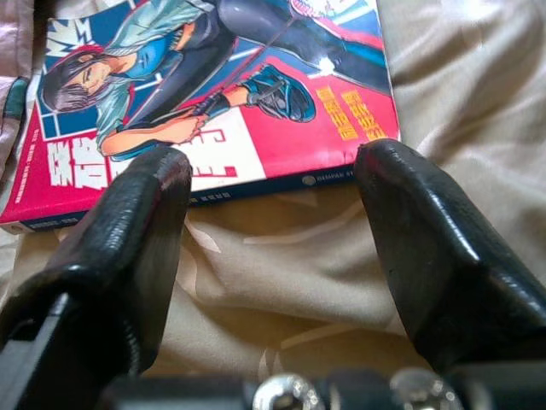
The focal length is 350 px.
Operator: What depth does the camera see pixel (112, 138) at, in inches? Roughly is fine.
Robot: Approx. 7 inches
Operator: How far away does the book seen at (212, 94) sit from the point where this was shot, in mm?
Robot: Approx. 166 millimeters
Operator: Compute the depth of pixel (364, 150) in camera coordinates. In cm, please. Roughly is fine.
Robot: Approx. 10 centimeters
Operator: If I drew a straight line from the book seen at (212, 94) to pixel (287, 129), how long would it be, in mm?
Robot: Approx. 47 millimeters
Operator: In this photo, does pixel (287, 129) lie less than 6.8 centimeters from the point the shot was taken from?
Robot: No
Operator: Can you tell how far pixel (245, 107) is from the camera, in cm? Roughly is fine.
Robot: Approx. 16 centimeters
